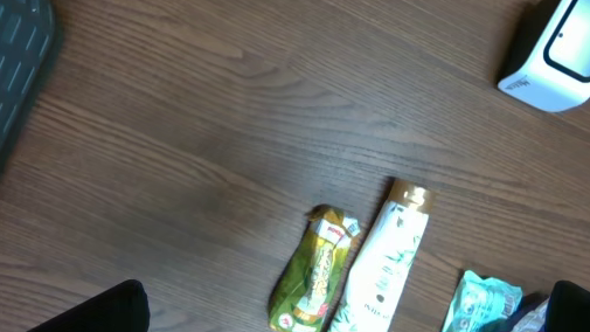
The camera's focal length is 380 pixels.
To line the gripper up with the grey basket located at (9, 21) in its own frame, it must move 4.7 cm up.
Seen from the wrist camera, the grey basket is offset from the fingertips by 25.3 cm left.
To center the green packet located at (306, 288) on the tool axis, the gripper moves 3.4 cm left and 20.3 cm down.
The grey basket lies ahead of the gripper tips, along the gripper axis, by 23.5 cm.
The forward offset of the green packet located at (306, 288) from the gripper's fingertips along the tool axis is 21.8 cm.
